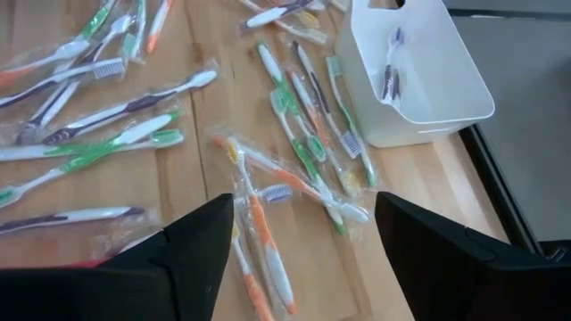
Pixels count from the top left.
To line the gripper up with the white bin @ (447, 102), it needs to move 20.5 cm to the right.
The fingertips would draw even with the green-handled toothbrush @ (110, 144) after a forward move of 17.4 cm.
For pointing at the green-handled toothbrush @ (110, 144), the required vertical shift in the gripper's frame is down.
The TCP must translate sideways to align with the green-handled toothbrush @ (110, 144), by 18.0 cm to the left.
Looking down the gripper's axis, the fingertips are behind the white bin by 28.5 cm.
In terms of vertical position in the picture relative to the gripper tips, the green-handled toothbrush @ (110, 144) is further up.
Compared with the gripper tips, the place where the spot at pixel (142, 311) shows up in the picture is lower.
